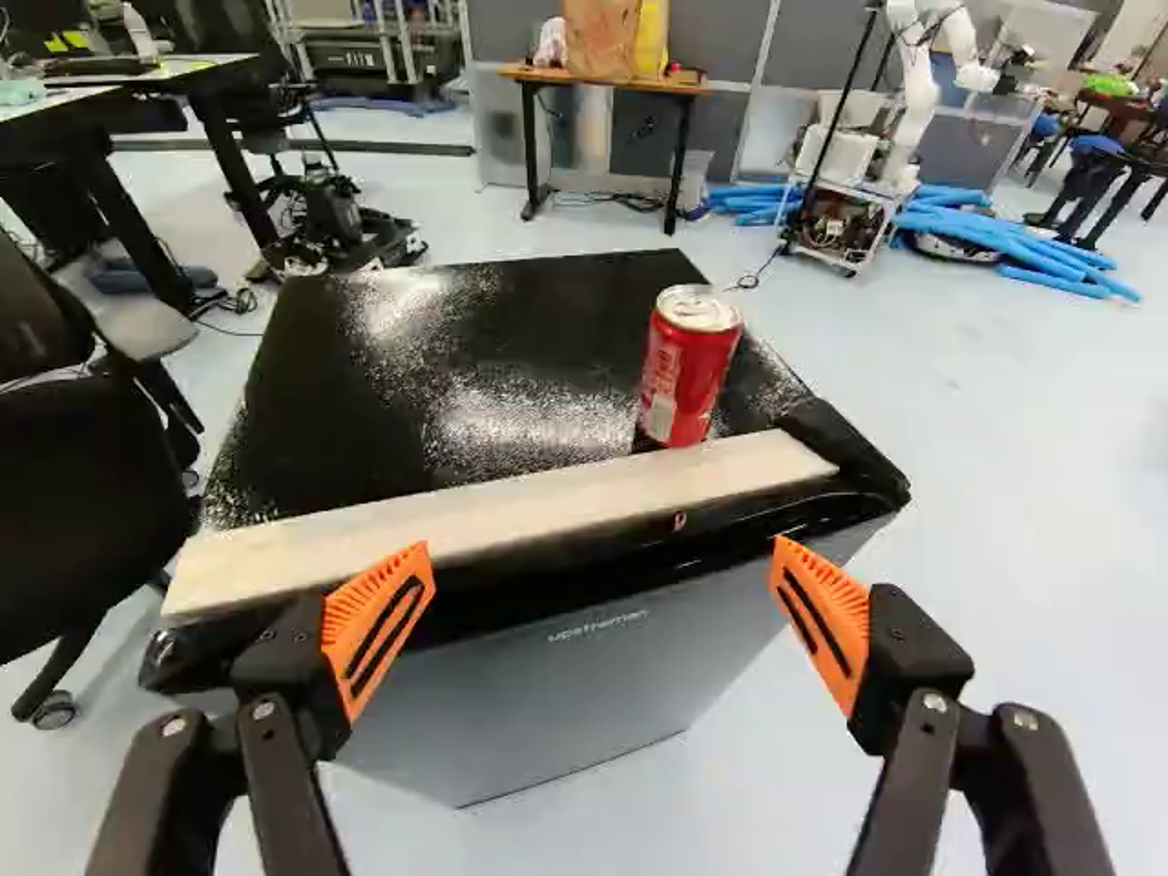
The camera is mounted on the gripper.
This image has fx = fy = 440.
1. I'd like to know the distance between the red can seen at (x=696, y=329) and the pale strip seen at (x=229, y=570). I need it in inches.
11.7
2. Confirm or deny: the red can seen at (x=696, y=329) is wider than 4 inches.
no
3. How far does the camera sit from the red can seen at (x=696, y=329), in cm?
25.6
